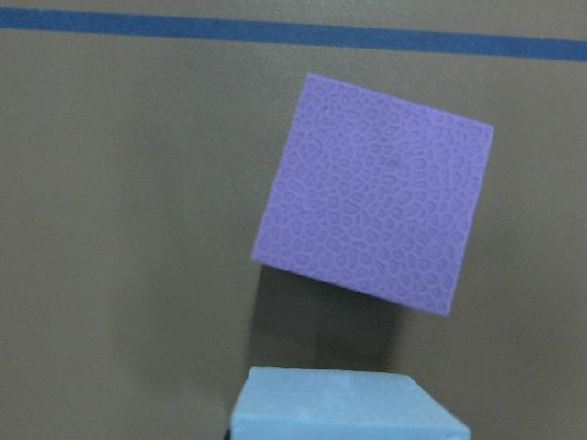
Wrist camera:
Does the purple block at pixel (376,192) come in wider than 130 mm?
nope

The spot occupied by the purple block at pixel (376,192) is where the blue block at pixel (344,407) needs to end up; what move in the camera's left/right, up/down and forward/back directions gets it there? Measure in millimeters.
right 11 mm, up 59 mm, forward 12 mm

